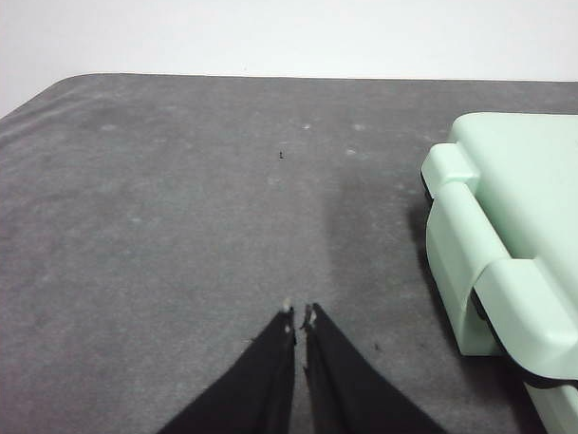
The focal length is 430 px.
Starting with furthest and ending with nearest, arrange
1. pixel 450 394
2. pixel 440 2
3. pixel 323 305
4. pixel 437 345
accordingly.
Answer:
pixel 440 2, pixel 323 305, pixel 437 345, pixel 450 394

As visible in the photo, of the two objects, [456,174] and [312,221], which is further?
[312,221]

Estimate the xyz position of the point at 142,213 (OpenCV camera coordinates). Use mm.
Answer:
(-123, -3, 367)

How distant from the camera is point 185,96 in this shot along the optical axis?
2.002 ft

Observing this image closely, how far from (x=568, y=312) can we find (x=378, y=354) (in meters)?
0.11

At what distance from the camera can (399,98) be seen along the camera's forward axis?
608mm

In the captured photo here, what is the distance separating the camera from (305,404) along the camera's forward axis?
22.4 cm

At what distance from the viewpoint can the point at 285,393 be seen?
0.327ft

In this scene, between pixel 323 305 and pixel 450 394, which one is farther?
pixel 323 305

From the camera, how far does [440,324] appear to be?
0.872 feet

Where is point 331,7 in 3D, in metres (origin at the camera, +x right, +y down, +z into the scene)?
(0.062, -0.302, 0.620)

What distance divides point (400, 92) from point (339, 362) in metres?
0.60

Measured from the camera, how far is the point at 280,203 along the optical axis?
0.38 m

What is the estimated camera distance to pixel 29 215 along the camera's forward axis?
36.5 centimetres

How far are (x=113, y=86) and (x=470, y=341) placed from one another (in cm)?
59.8

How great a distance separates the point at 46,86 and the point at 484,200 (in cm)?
68.9

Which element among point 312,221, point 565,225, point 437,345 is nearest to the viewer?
point 565,225

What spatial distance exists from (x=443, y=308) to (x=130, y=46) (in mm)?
598

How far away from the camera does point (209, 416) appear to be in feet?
0.24

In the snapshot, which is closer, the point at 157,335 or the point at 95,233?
the point at 157,335

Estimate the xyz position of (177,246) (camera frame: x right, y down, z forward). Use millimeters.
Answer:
(-85, 22, 331)

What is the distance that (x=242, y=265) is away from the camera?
1.026 ft

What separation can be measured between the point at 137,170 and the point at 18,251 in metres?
0.14
